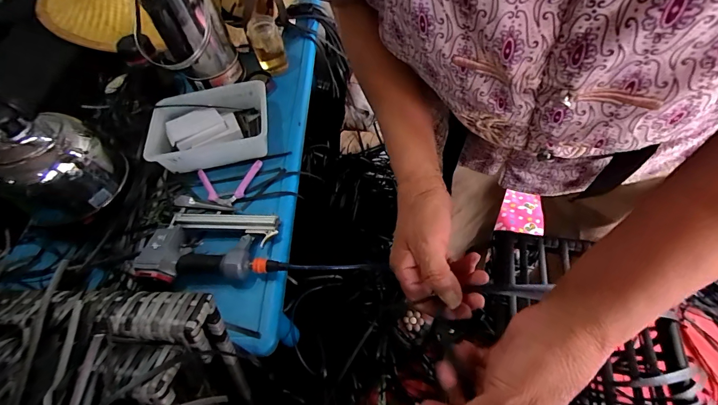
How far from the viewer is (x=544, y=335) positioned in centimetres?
24.7

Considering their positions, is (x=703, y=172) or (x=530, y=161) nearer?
(x=703, y=172)

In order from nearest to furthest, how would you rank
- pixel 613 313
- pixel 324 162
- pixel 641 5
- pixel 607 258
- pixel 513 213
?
pixel 641 5, pixel 613 313, pixel 607 258, pixel 513 213, pixel 324 162

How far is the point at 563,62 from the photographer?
0.554 feet

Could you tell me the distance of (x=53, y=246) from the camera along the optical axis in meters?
0.740

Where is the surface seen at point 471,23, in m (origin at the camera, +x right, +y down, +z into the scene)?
(0.058, -0.092, 0.181)

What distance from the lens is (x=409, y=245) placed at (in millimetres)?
309

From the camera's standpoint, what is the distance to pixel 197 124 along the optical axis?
2.775 feet

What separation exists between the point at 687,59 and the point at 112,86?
123.4 cm

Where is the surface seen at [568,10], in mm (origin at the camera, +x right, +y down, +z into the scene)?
(93, -85, 156)

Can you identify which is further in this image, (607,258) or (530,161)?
(530,161)

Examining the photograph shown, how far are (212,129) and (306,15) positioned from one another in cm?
51.4

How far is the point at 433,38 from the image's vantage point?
0.202 meters

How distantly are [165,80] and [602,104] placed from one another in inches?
42.20

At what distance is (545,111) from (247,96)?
0.846 metres

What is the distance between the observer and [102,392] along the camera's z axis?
417 mm

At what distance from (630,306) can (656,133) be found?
11.4 centimetres

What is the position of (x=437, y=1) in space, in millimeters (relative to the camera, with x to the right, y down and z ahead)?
(41, -104, 182)

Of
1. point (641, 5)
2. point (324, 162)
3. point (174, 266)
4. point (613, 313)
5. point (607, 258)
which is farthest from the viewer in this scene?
point (324, 162)

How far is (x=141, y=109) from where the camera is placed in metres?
0.966

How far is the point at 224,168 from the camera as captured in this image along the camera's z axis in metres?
0.819

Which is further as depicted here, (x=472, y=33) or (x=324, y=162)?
(x=324, y=162)

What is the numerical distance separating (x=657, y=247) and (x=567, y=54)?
15.7cm
